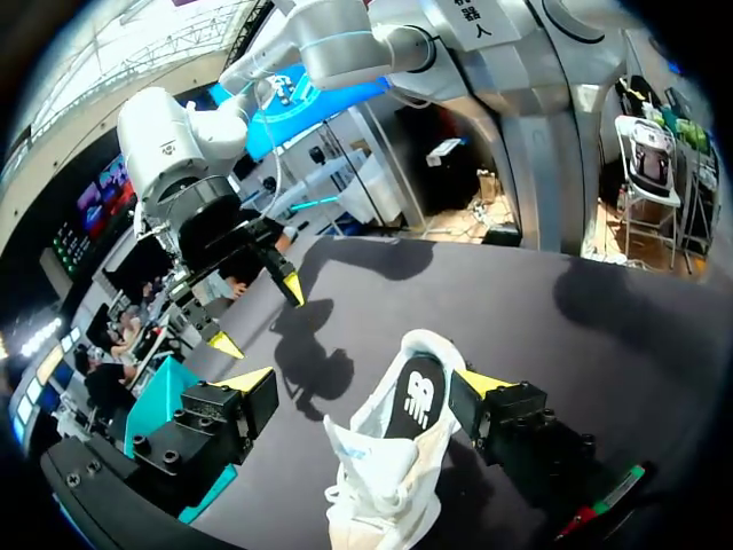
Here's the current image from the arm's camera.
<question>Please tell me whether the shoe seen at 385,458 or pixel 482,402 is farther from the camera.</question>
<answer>My answer is the shoe seen at 385,458.</answer>
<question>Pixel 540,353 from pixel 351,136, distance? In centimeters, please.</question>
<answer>Around 336.6cm.</answer>
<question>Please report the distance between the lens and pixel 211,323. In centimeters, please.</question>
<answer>Roughly 19.5cm.</answer>
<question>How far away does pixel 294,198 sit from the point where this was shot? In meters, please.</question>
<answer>2.075m or so.</answer>
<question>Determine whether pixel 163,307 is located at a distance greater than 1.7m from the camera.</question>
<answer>yes</answer>
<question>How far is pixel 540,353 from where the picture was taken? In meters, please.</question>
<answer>The camera is 0.245m from pixel 540,353.</answer>
